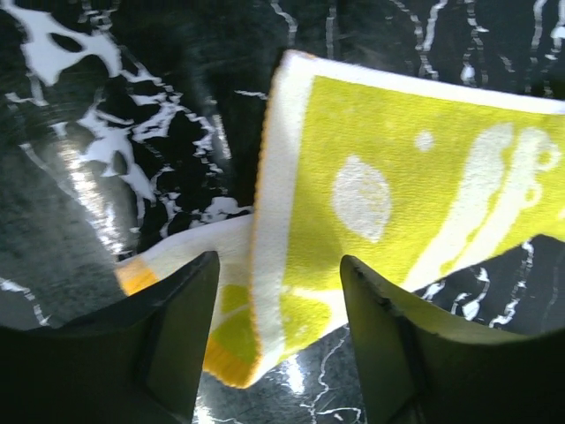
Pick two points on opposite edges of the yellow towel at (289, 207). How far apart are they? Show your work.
True span ≈ 21.2 cm
Endpoints: (123, 285), (529, 97)
Span in pixels = √((529 − 123)² + (285 − 97)²) = 447 px
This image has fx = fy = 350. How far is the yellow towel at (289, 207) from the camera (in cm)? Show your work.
Distance from the camera = focal length × true span / span in pixels = 350 × 21.2 / 447 = 16.6 cm
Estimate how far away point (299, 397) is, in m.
0.226
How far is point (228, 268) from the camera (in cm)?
16.3
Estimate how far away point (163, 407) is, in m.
0.081
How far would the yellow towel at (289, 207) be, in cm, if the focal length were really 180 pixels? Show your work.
Distance from the camera = focal length × true span / span in pixels = 180 × 21.2 / 447 = 8.5 cm
